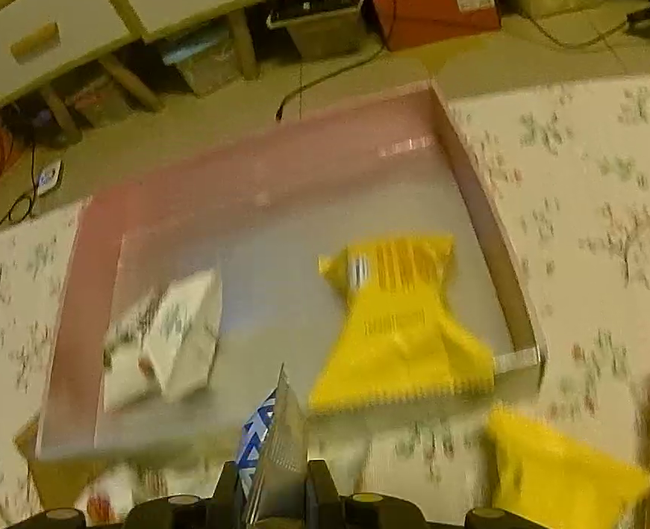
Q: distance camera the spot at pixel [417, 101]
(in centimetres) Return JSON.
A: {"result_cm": 34.4}
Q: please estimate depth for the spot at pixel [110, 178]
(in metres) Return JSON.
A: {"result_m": 1.066}
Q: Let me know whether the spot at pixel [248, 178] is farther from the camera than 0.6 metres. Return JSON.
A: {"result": false}
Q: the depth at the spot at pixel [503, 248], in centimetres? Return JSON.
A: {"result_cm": 25.1}
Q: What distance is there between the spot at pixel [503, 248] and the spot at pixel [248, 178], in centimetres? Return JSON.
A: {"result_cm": 19.2}
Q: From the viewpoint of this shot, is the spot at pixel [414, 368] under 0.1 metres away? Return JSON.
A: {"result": false}
